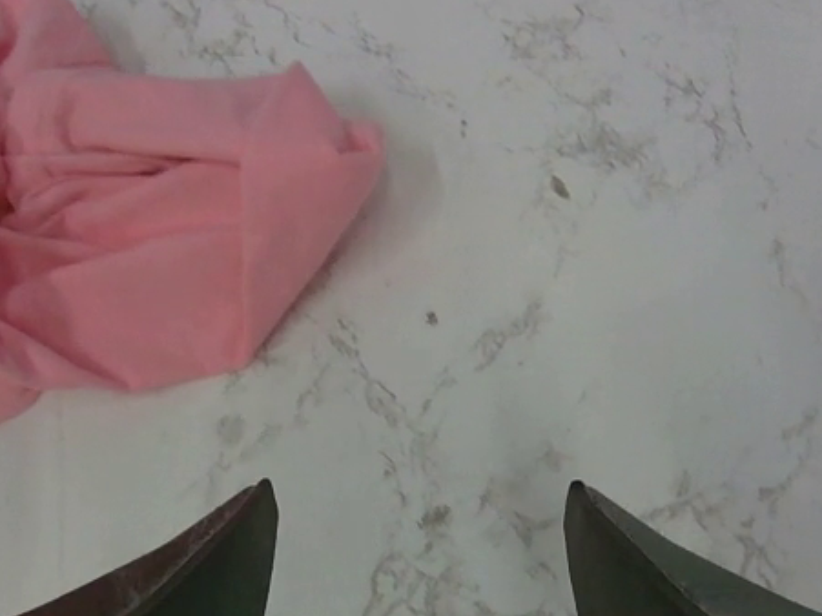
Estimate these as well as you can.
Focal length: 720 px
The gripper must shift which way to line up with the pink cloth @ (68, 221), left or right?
left
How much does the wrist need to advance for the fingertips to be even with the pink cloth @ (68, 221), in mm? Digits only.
178
